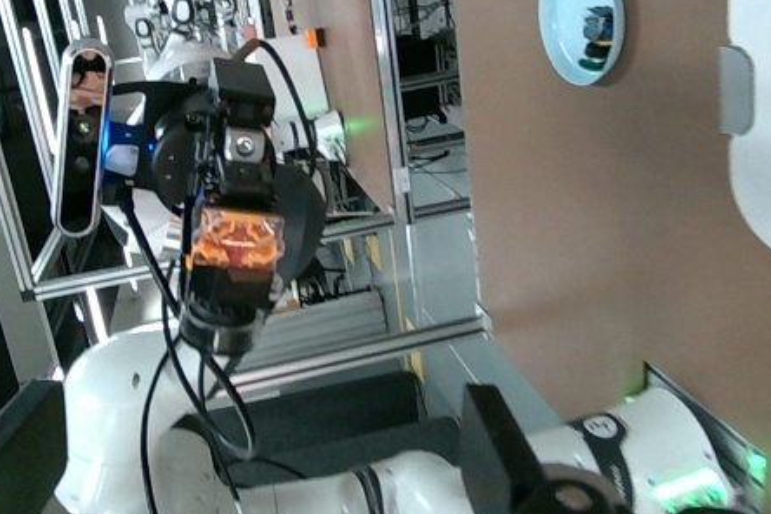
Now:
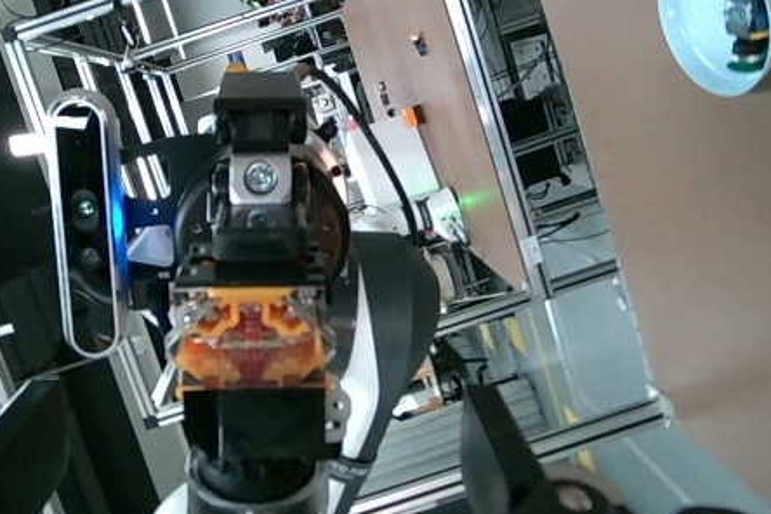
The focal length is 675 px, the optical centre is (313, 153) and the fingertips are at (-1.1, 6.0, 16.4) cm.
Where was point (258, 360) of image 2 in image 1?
[240, 252]
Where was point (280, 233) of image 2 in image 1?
[260, 184]
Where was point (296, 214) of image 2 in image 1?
[264, 170]
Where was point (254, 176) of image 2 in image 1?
[242, 144]
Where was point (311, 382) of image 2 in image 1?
[267, 268]
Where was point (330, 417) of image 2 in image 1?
[272, 288]
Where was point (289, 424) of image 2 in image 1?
[250, 288]
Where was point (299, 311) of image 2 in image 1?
[267, 229]
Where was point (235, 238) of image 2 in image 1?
[239, 184]
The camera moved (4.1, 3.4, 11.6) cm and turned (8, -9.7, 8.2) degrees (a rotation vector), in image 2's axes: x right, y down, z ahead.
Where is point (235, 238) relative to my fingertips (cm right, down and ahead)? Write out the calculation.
In image 1: (239, 184)
Lens distortion: small
Corrected for the turn = (239, 184) rotated by (-8, 9.7, -8.2) degrees = (365, 282)
Parallax in x = 365 - 235 = 130 px
Pixels from centre = 365 - 313 = 52 px
Depth = (focal length × move right - pixels from centre × move ahead) / parallax = (675 × 4.1 - 52 × 11.6) / 130 = (2767.5 - 603.2) / 130 = 2164.3 / 130 = 16.6 cm
Right of the camera = (x - centre x) × depth / focal length = (235 - 313) × 16.6 / 675 = -1.9 cm
Down from the camera = (y - centre y) × depth / focal length = (238 - 153) × 16.6 / 675 = 2.1 cm
Offset = (right, down, depth) - fingertips = (-1.9, 2.1, 16.6) - (-1.1, 6.0, 16.4) = (-0.8, -3.9, 0.2) cm
Between the fingers? no
